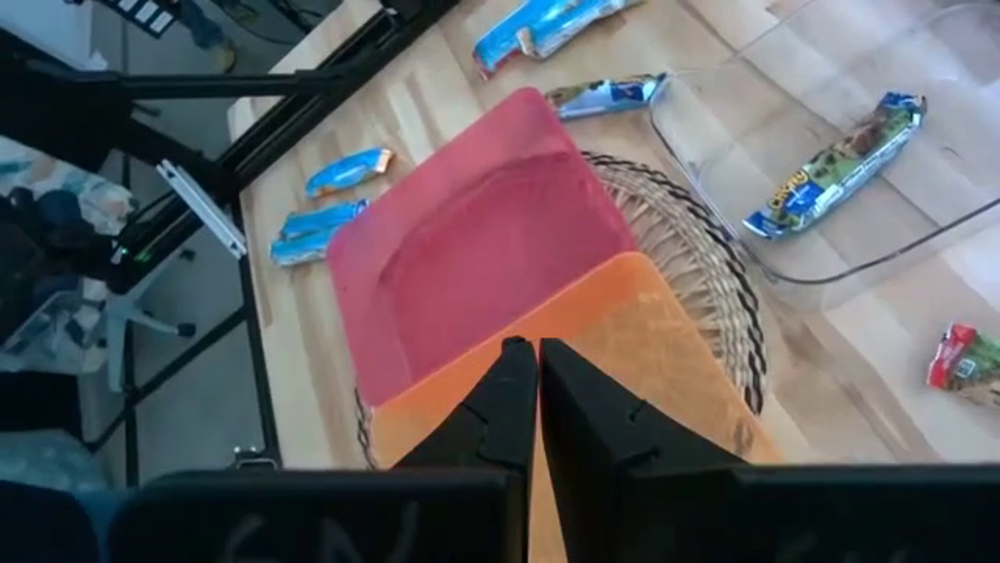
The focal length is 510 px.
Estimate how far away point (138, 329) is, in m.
2.342
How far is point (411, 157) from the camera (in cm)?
58.4
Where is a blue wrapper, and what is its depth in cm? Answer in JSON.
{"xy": [828, 180], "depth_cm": 34.4}
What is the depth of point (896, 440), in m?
0.305
